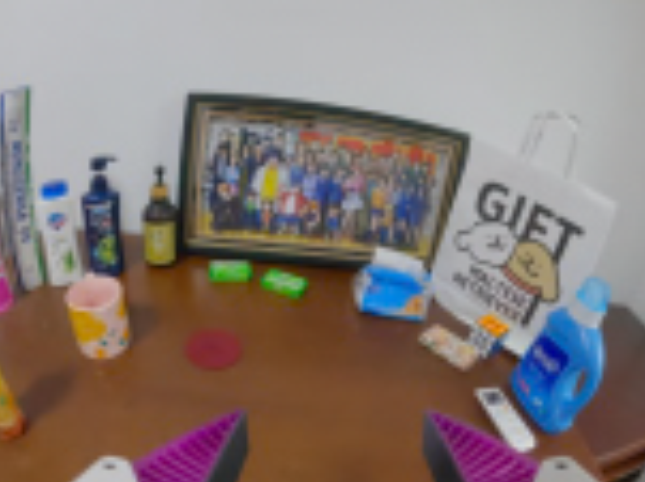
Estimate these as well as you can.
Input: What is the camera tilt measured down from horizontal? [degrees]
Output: About 24°
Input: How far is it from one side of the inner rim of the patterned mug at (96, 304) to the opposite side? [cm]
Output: About 8.7 centimeters
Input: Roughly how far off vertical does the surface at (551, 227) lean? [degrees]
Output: About 2°
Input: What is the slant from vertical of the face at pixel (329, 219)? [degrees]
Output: About 9°
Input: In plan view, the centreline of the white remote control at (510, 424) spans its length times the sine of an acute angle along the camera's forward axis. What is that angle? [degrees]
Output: About 73°
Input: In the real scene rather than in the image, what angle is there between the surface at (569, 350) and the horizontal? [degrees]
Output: About 85°
